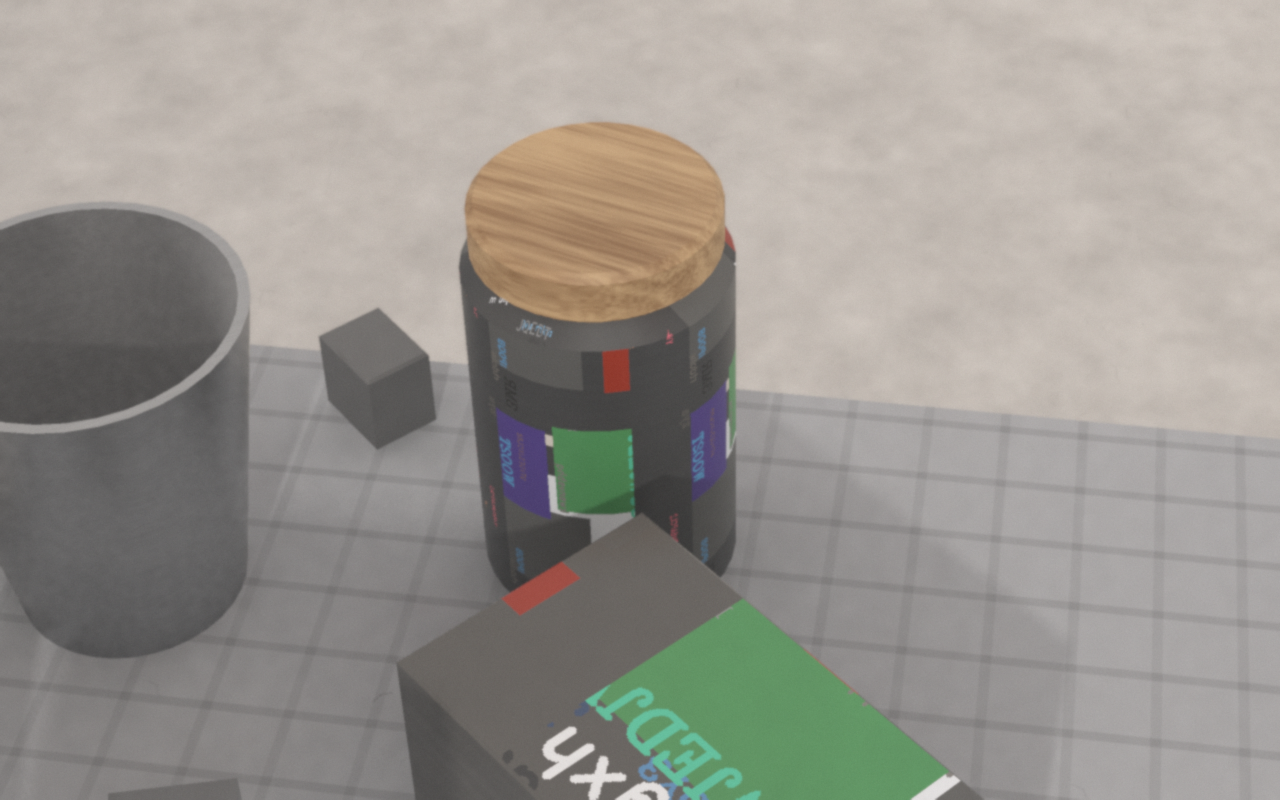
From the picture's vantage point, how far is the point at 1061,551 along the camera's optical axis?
26.46 inches

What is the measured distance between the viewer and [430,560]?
0.68m

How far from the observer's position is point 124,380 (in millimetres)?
671

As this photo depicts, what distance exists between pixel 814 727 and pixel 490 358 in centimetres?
12.9

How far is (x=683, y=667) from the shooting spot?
0.55 meters

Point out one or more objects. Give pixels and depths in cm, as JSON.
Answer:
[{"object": "jar", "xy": [600, 345], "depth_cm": 58.3}]

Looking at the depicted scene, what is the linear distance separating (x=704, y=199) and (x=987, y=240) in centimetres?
120.1

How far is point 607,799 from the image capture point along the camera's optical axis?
519 millimetres

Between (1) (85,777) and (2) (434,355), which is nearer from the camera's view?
(1) (85,777)

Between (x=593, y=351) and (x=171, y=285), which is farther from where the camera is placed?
(x=171, y=285)

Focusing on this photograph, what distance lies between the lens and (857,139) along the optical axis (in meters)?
1.86

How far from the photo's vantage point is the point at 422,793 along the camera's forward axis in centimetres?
57.6

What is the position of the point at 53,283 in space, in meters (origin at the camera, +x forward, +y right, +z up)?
(0.651, -0.154, 0.031)

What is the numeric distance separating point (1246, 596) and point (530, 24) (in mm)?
1394

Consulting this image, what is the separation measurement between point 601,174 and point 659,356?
4.8 cm

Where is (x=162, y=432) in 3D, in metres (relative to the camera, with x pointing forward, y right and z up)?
(0.593, -0.114, -0.008)

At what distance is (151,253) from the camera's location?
0.65 m

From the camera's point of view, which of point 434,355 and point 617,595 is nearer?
point 617,595
